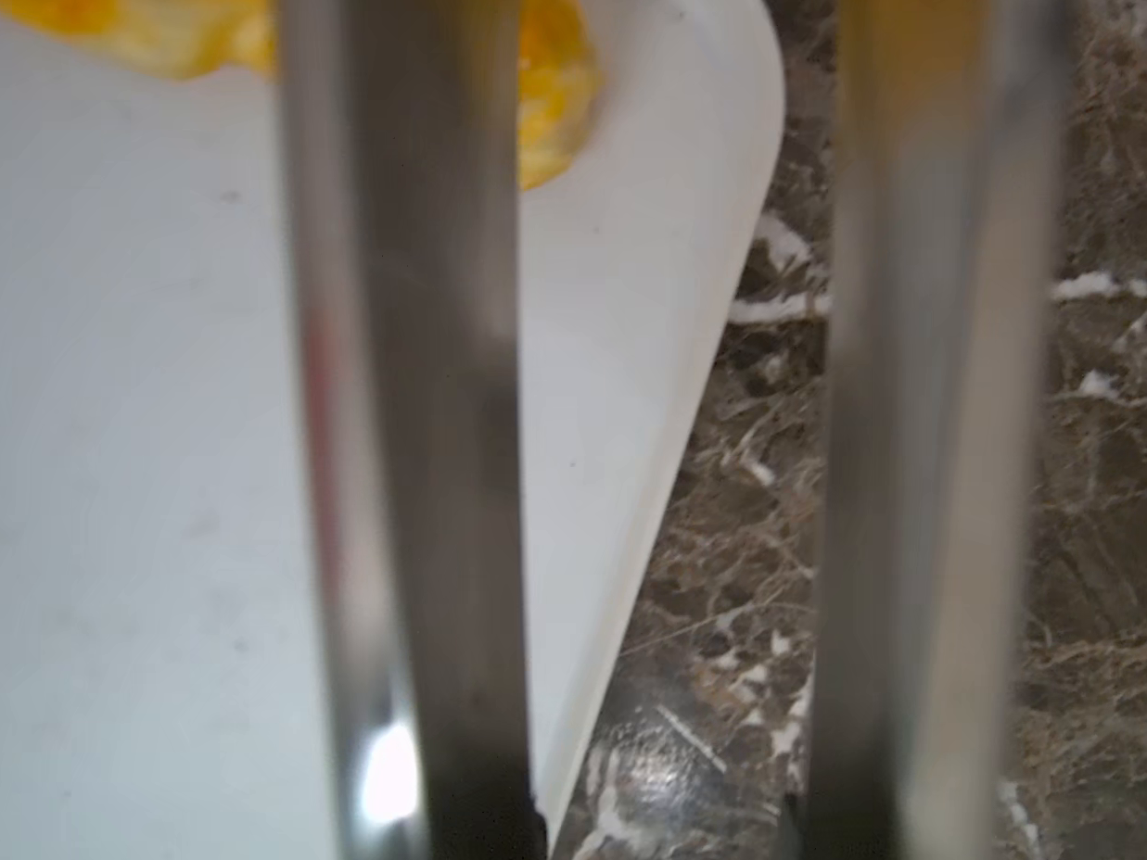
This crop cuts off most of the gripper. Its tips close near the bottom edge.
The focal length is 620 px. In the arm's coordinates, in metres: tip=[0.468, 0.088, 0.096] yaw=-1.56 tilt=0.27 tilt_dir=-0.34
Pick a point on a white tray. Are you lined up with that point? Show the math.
White tray: pixel (56, 804)
Going straight down, the gripper lands at: (639, 607)
Offset right in the image: about -0.161 m
Offset up in the image: about -0.048 m
Image right, in the arm's axes = (cos(yaw), sin(yaw)) = (cos(-1.56), sin(-1.56)) = (0.011, -1.000)
Image up, in the arm's axes = (-sin(yaw), cos(yaw)) = (1.000, 0.011)
Move = offset right * image right + offset up * image up = -0.161 * (0.011, -1.000) + (-0.048) * (1.000, 0.011) = (-0.050, 0.160) m
Goal = tip + move = (0.468, 0.088) + (-0.050, 0.160) = (0.418, 0.248) m
Distance to move = sqrt((-0.050)^2 + 0.160^2) = 0.168 m
Lined up (within 0.02 m)? 0.168 >= 0.02, so no
